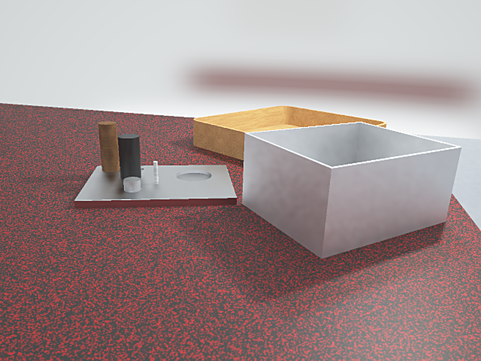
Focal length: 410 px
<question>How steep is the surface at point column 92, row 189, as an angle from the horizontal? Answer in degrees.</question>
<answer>Roughly 0 degrees.</answer>
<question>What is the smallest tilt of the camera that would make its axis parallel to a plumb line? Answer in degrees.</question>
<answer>Roughly 71 degrees.</answer>
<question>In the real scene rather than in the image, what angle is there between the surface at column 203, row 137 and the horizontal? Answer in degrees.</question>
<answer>Roughly 90 degrees.</answer>
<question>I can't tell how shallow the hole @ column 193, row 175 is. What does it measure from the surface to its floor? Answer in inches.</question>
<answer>Roughly 0.2 inches.</answer>
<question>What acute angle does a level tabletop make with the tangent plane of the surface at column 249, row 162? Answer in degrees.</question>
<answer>Roughly 90 degrees.</answer>
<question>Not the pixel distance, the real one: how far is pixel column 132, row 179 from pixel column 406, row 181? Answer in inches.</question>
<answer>Roughly 12.3 inches.</answer>
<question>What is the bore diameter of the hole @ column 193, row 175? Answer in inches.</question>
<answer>Roughly 2.0 inches.</answer>
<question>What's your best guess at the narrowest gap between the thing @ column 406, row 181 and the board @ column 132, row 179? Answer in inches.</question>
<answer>Roughly 0.3 inches.</answer>
